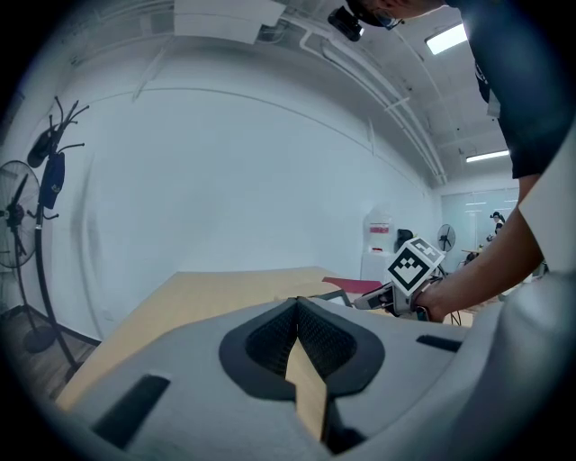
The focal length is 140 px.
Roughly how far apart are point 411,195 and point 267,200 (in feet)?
8.746

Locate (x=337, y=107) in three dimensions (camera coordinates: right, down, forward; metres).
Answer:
(0.569, -1.485, 1.262)

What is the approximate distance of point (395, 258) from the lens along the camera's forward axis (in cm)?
20.0

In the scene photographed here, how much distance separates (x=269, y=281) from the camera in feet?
2.328

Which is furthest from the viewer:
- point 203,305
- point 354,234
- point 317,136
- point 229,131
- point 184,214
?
point 354,234

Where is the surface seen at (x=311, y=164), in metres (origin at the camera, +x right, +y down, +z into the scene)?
(0.178, -0.559, 1.078)

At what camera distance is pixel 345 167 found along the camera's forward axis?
1.247m

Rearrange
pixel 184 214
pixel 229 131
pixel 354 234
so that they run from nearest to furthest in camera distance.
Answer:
pixel 184 214 < pixel 229 131 < pixel 354 234

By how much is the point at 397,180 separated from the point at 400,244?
994mm

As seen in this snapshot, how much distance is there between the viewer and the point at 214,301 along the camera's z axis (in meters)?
0.441

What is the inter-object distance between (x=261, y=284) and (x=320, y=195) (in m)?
0.837

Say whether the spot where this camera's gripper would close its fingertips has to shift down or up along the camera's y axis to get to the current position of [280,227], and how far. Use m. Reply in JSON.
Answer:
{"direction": "up", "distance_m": 0.074}

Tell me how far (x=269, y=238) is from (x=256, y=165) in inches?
20.60

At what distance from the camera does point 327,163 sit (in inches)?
45.19

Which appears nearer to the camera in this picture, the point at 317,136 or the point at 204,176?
the point at 204,176

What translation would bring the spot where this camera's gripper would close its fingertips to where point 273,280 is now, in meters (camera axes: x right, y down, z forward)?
(-0.106, 0.227, 0.618)

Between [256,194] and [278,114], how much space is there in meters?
0.755

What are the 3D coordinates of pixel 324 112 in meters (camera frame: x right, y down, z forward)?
(0.360, -1.269, 1.165)

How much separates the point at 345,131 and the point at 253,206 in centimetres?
134.5

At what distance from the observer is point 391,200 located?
5.401 ft

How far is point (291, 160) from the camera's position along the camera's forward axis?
3.272 feet

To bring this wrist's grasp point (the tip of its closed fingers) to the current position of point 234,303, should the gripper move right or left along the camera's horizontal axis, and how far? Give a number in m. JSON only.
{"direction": "left", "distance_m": 0.216}

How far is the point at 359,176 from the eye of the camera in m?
1.342

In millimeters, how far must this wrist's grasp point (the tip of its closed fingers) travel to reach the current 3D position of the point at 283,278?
699

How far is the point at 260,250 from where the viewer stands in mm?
909

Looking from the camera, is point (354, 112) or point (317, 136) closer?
point (317, 136)

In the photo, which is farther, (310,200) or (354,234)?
(354,234)
